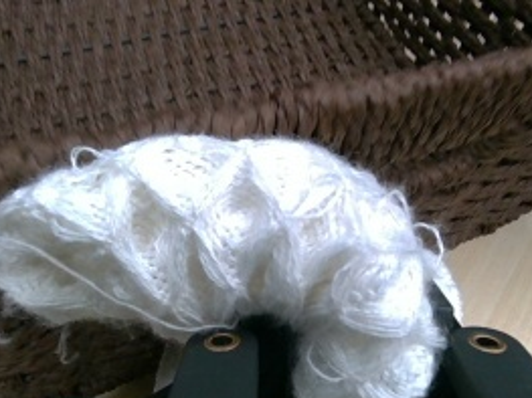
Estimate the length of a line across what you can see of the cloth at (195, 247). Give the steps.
Real size: about 6.3 cm
Opposite edges: (63, 166), (427, 389)
Size in the image = sqrt((427 - 63)^2 + (389 - 166)^2) = 427 px
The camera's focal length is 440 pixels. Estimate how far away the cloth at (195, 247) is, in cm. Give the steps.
Distance from the camera = focal length * real size / size in the image = 440 * 6.3 / 427 = 6.5 cm
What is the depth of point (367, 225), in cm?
6.5
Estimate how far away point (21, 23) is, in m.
0.25
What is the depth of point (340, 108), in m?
0.07
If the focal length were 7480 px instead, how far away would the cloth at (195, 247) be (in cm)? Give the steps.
Distance from the camera = focal length * real size / size in the image = 7480 * 6.3 / 427 = 110.4 cm
